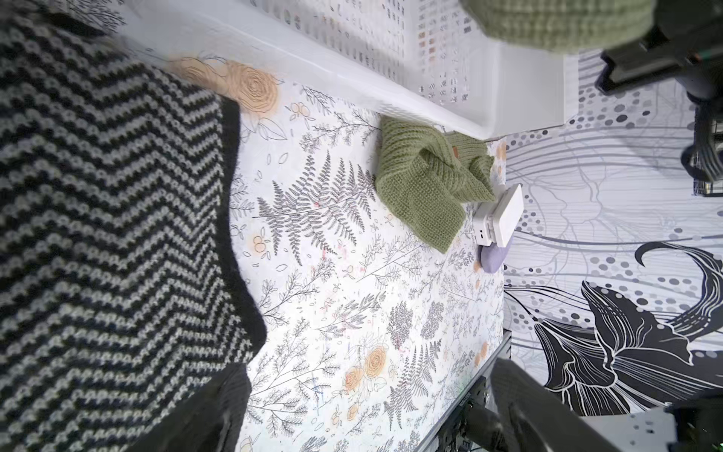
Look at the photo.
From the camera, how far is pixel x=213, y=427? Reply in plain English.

Somewhere near 81 mm.

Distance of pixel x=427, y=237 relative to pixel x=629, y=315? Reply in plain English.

My estimate is 571 mm.

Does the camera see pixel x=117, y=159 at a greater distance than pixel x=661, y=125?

No.

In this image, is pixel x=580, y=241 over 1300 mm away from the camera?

No.

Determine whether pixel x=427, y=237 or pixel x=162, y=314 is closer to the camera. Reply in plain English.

That's pixel x=162, y=314.

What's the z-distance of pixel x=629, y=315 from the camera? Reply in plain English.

It's roughly 579 mm from the lens.

